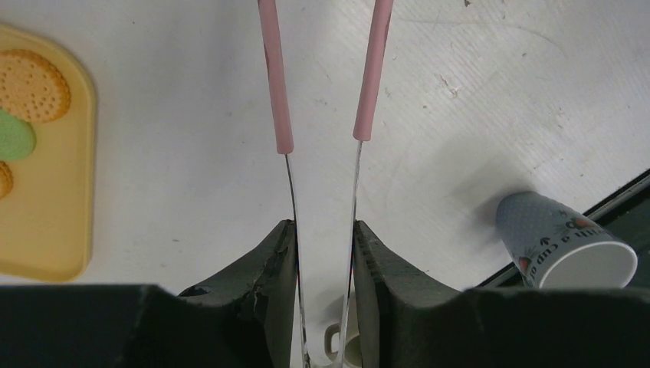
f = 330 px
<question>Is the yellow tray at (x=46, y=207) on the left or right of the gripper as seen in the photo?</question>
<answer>Left</answer>
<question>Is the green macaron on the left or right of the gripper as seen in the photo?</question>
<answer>Left</answer>
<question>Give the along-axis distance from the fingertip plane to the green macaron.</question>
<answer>10.0 cm</answer>
